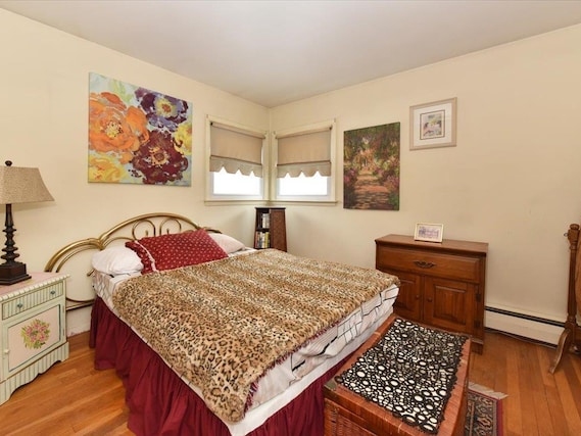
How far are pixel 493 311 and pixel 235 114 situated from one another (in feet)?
11.6

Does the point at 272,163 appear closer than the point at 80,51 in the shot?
No

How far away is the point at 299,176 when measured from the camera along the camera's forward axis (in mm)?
3796

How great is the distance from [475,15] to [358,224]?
6.75ft

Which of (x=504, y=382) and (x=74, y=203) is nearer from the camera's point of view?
(x=504, y=382)

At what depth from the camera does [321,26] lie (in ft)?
7.04

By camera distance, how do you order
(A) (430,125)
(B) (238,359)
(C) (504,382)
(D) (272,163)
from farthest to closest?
1. (D) (272,163)
2. (A) (430,125)
3. (C) (504,382)
4. (B) (238,359)

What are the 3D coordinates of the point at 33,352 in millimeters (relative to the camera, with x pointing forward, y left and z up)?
(1784, 1686, -882)

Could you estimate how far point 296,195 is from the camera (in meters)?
3.85

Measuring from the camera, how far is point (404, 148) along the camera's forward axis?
9.66 feet

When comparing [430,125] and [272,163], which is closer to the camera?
[430,125]

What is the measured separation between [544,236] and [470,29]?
70.3 inches

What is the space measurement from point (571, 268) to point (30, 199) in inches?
152

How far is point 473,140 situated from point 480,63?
68cm

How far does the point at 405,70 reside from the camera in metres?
2.90

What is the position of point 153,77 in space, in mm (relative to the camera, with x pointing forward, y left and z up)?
(2771, 1383, 1424)

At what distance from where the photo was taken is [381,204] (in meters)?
3.10

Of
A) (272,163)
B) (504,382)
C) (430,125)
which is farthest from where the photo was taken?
(272,163)

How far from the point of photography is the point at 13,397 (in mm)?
1646

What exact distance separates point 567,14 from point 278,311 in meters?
2.91

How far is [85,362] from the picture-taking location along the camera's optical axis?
79.3 inches

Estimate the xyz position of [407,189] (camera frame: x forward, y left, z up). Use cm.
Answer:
(294, -124, 30)

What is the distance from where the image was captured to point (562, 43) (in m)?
2.21
